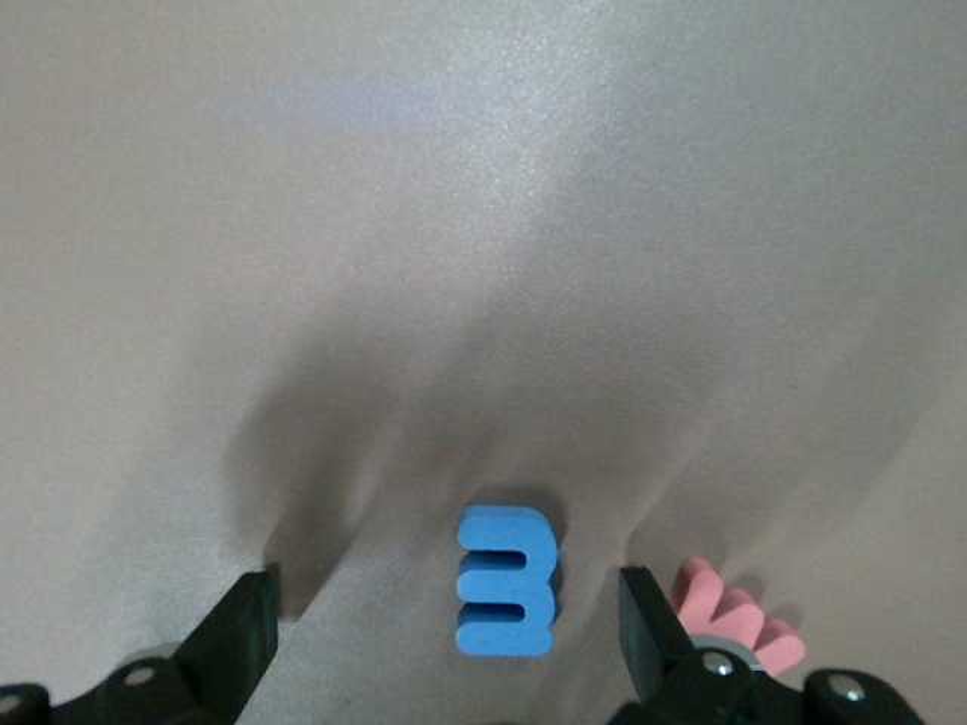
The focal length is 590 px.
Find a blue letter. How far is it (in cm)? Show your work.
Position in the image: (505, 583)
Opposite edges: (505, 655), (509, 504)
Size in the image = sqrt((509 - 505)^2 + (655 - 504)^2) = 151 px
Real size: about 3.8 cm
Distance from the camera = focal length * real size / size in the image = 590 * 3.8 / 151 = 14.8 cm
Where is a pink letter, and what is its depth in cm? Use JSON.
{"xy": [732, 612], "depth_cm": 14.3}
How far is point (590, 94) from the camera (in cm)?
13.3
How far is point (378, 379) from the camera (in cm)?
14.2
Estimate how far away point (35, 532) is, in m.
0.147
